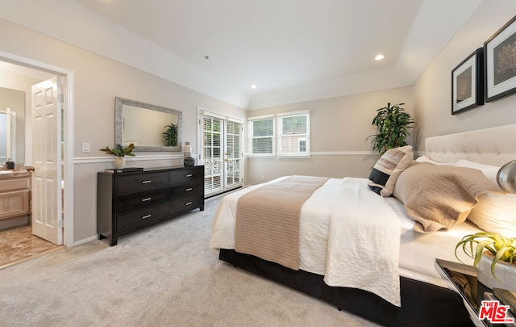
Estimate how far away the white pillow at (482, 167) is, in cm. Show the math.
Edges: (453, 163), (496, 177)
Physical size ≈ 29.2 cm
Size in pixels = √((496 - 453)² + (177 - 163)²) = 45 px
Focal length ≈ 190 px
Distance = focal length × physical size / size in pixels = 190 × 29.2 / 45 = 123.3 cm
